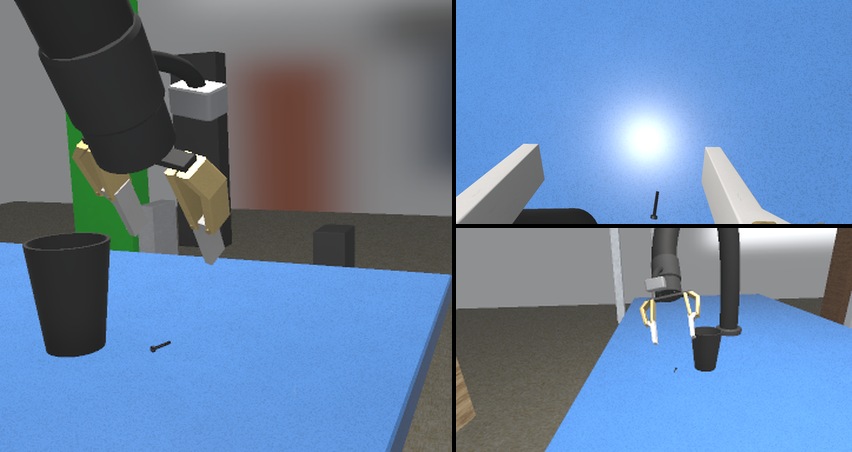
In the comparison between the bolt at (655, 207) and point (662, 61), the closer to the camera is the bolt at (655, 207).
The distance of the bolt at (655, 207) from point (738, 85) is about 12.7cm.
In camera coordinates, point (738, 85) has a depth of 20.1cm.
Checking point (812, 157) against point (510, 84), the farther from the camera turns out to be point (510, 84).
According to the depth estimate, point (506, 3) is 28.6cm from the camera.
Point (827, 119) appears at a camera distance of 17.9cm.
